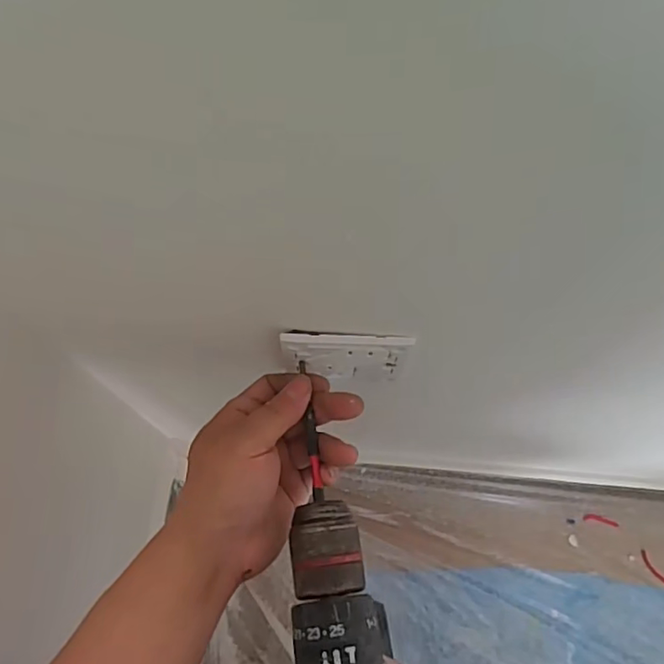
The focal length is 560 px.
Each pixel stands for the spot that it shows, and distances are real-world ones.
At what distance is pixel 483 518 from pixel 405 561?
0.11 m

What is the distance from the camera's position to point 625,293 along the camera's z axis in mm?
913

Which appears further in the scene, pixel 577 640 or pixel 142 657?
pixel 577 640

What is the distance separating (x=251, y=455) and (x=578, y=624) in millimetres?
555

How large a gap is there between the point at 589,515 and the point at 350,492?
11.94 inches

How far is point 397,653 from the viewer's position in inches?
26.03

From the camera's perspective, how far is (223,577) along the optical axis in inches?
12.58

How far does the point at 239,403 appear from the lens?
1.196 ft

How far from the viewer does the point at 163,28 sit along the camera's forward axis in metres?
0.47

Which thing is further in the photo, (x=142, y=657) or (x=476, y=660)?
(x=476, y=660)

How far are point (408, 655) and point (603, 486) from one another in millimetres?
316

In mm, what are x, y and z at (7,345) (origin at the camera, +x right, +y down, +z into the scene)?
(-228, 10, 397)

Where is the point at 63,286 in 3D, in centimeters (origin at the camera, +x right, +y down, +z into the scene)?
(-20.7, -3.5, 43.6)

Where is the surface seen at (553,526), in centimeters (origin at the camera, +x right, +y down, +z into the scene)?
(28.0, 24.6, 71.4)

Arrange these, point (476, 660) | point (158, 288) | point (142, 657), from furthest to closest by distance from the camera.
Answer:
1. point (476, 660)
2. point (158, 288)
3. point (142, 657)

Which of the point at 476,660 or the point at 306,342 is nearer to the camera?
the point at 306,342

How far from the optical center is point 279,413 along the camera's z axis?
34.5 centimetres

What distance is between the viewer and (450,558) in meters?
0.70

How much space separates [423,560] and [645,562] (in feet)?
0.89

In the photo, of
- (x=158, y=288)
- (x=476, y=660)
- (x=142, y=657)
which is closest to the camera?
(x=142, y=657)

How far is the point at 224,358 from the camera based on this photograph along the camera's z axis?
1.904 feet

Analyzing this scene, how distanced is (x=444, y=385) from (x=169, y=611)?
0.59m

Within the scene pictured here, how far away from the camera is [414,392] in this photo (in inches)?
31.99
